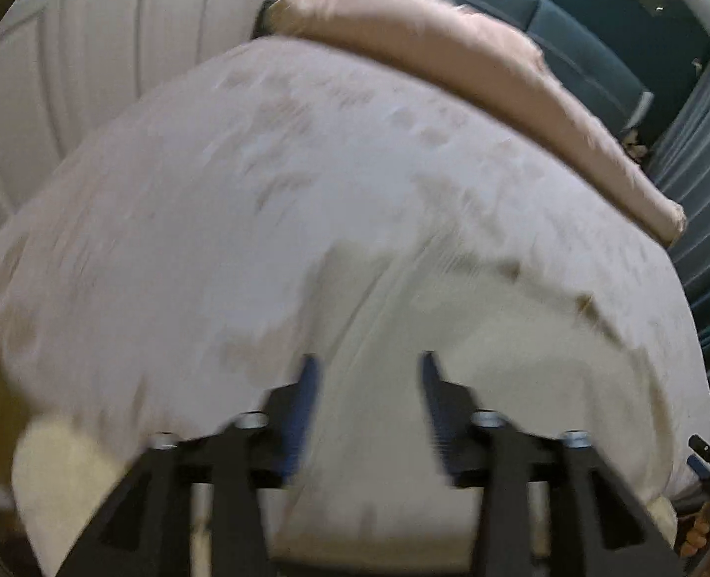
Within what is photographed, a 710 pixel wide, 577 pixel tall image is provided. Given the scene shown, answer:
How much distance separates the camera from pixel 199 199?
261 millimetres

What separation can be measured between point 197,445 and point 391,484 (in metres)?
0.175

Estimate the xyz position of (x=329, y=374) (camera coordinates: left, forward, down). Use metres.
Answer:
(0.018, 0.215, 0.062)

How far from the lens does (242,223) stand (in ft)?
0.866

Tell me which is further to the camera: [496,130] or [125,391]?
[496,130]

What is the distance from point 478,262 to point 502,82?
63.4 centimetres

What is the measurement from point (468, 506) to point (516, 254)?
307 mm

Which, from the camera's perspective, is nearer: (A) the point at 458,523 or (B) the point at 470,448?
(B) the point at 470,448

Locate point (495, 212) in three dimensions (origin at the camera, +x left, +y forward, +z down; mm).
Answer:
(-200, 393, -108)

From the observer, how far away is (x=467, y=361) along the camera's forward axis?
10.04 inches

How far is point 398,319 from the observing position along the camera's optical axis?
0.257 meters

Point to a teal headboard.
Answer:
(568,28)

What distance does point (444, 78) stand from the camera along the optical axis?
2.092ft

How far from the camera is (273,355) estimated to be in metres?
0.216

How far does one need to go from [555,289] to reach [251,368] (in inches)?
15.05

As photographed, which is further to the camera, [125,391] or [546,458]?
[125,391]

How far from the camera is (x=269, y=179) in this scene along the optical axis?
30.0 centimetres

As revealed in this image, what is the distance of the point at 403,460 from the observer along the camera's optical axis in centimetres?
20.1

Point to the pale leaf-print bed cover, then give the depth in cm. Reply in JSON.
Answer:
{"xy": [196, 191], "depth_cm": 26.5}

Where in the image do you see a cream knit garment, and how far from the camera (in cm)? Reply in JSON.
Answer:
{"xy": [508, 350], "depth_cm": 27.6}

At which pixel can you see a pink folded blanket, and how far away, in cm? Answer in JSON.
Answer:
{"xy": [469, 63], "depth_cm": 58.7}
